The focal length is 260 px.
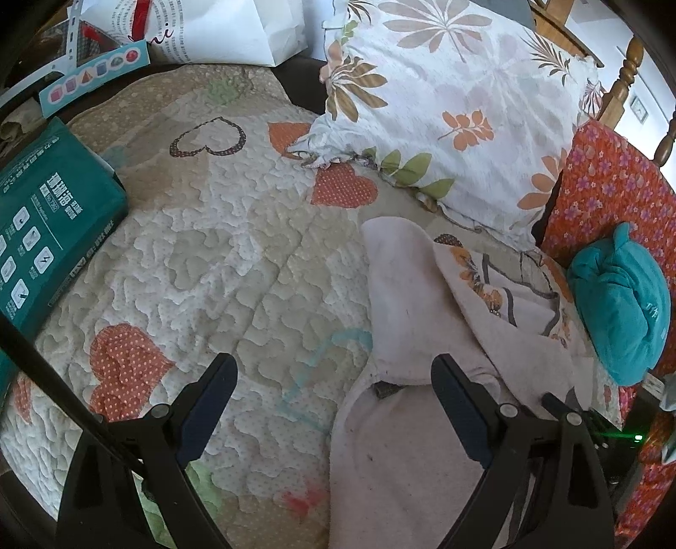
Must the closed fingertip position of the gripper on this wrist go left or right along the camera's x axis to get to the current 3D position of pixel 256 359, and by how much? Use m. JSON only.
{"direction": "left", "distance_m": 0.059}

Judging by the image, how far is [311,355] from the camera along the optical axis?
0.201 meters

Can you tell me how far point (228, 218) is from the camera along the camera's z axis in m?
0.238

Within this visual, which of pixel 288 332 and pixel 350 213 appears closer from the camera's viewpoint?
pixel 288 332

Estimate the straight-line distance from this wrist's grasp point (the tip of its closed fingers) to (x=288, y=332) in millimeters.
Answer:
84

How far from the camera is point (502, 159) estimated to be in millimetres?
276

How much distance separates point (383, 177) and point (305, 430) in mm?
319

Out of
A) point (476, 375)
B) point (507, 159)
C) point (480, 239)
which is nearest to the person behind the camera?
point (476, 375)

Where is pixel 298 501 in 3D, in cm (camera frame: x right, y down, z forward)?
(-2.5, 15.2, 13.3)

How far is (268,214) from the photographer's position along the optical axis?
0.254 meters

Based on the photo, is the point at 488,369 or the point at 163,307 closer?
the point at 163,307

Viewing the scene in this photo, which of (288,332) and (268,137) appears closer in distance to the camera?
(288,332)

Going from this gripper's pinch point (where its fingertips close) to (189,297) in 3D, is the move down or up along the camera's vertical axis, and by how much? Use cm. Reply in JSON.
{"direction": "up", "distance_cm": 2.3}

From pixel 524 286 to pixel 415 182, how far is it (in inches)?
8.94

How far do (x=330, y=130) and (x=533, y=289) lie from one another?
38.6cm

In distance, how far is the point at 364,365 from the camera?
8.26 inches

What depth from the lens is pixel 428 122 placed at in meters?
0.279

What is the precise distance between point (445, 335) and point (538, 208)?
0.299m

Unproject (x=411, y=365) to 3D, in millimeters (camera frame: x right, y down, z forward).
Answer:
(61, 65, 194)

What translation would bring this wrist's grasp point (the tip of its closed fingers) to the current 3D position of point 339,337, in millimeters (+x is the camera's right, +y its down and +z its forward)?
(4, 11, 86)

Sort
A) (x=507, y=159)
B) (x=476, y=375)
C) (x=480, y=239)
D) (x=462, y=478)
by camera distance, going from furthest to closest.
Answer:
(x=480, y=239)
(x=507, y=159)
(x=476, y=375)
(x=462, y=478)

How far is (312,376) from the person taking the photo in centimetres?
19.3

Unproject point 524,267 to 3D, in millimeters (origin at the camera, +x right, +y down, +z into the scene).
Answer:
(306, -25, 338)

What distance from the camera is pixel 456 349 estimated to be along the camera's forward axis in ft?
0.701

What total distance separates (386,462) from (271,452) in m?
0.090

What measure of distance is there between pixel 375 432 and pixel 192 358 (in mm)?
150

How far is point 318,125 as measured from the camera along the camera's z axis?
33.6 centimetres
